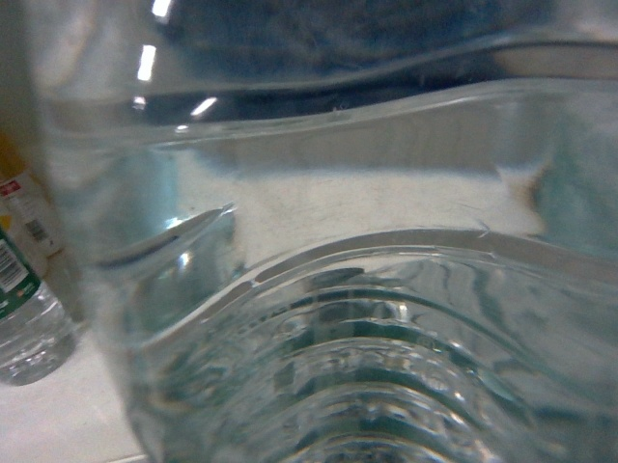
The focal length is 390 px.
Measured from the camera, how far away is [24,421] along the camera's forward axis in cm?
26.7

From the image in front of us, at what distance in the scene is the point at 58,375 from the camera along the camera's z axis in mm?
291

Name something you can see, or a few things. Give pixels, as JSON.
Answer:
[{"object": "clear ribbed water bottle", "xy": [367, 348]}]

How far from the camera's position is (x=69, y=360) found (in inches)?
11.74

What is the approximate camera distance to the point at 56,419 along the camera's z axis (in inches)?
10.33

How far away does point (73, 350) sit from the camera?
0.992 ft

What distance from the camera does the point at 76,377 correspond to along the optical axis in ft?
0.929
